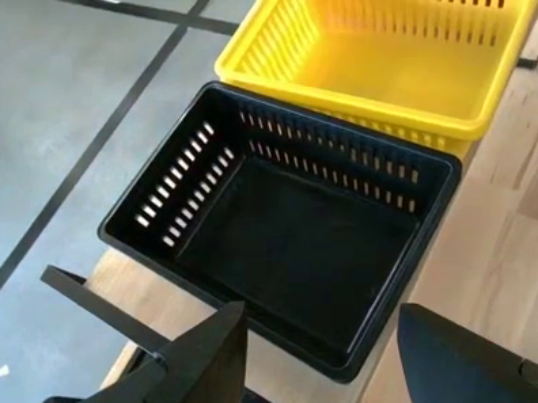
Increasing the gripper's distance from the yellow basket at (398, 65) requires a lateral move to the left.
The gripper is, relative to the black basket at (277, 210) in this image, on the right.
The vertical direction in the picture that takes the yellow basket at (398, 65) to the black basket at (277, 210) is down.
